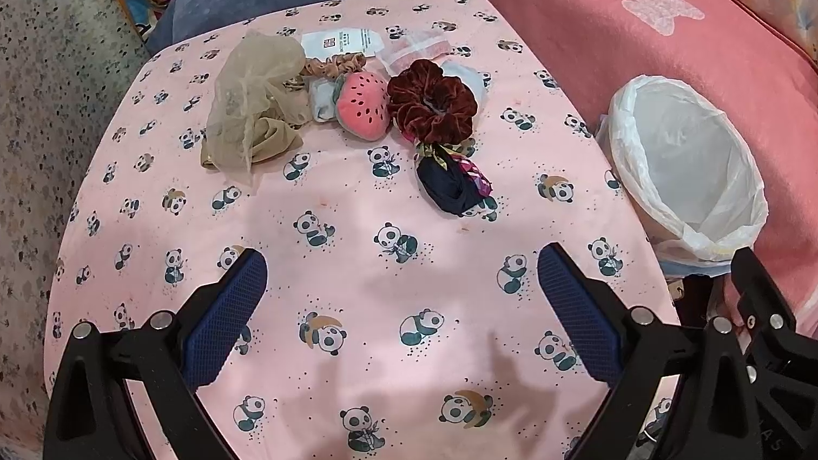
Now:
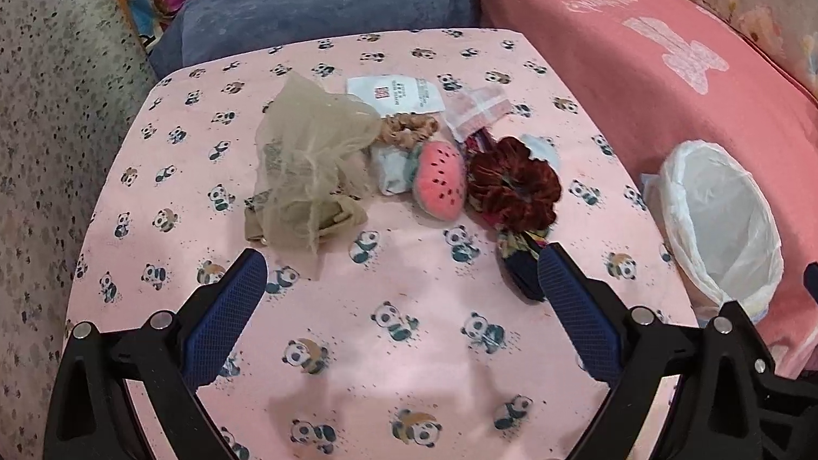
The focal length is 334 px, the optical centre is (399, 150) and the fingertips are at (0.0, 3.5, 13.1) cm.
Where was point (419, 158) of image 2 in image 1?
[343, 85]
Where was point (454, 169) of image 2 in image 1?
[373, 92]
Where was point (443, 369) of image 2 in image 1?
[352, 275]
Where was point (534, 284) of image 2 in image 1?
[448, 196]
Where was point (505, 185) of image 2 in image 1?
[415, 100]
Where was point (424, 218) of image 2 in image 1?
[351, 140]
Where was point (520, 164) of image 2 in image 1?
[430, 81]
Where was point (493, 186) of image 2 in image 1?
[405, 102]
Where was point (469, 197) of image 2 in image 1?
[392, 119]
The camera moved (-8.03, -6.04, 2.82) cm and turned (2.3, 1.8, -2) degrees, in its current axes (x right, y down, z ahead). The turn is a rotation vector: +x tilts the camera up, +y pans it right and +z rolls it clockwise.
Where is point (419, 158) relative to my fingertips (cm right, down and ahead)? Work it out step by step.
Same point in image 1: (343, 85)
Lens distortion: small
With the camera's turn undone = (343, 85) rotated by (-2.3, -1.8, 2) degrees = (335, 96)
Parallax in x = 335 - 419 = -84 px
Pixels from centre = 335 - 399 = -64 px
Depth = (focal length · move right - pixels from centre · move ahead) / parallax = (334 · (-8.03) - (-64) · 2.82) / (-84) = (-2682.02 - (-180.48)) / (-84) = -2501.54 / (-84) = 29.8 cm
Right of the camera = (x - centre x) · depth / focal length = (419 - 399) · 29.8 / 334 = 1.8 cm
Down from the camera = (y - centre y) · depth / focal length = (158 - 150) · 29.8 / 334 = 0.7 cm
From the fingertips = (right, down, depth) - fingertips = (1.8, 0.7, 29.8) - (0.0, 3.5, 13.1) = (1.8, -2.8, 16.7) cm
Between the fingers? no
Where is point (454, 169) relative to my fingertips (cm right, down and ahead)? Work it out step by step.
Same point in image 1: (373, 92)
Lens distortion: small
With the camera's turn undone = (373, 92) rotated by (-2.3, -1.8, 2) degrees = (364, 105)
Parallax in x = 364 - 454 = -90 px
Pixels from centre = 364 - 399 = -35 px
Depth = (focal length · move right - pixels from centre · move ahead) / parallax = (334 · (-8.03) - (-35) · 2.82) / (-90) = (-2682.02 - (-98.7)) / (-90) = -2583.32 / (-90) = 28.7 cm
Right of the camera = (x - centre x) · depth / focal length = (454 - 399) · 28.7 / 334 = 4.7 cm
Down from the camera = (y - centre y) · depth / focal length = (169 - 150) · 28.7 / 334 = 1.6 cm
From the fingertips = (right, down, depth) - fingertips = (4.7, 1.6, 28.7) - (0.0, 3.5, 13.1) = (4.7, -1.9, 15.6) cm
Between the fingers? no
